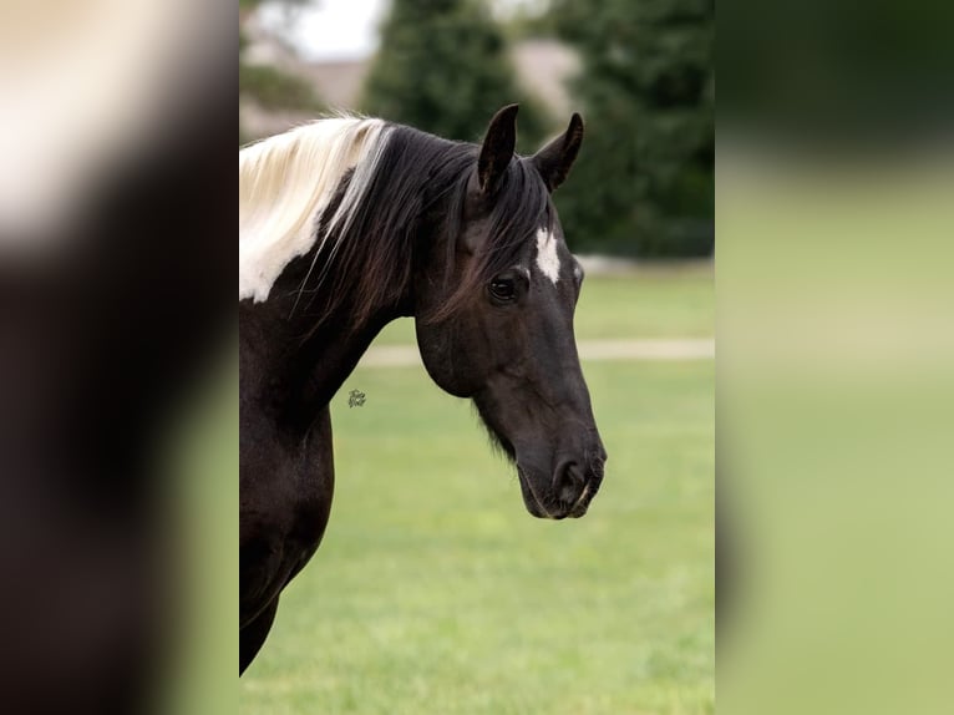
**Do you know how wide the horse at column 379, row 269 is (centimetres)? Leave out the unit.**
59.0

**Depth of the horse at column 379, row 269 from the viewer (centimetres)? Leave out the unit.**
280.4

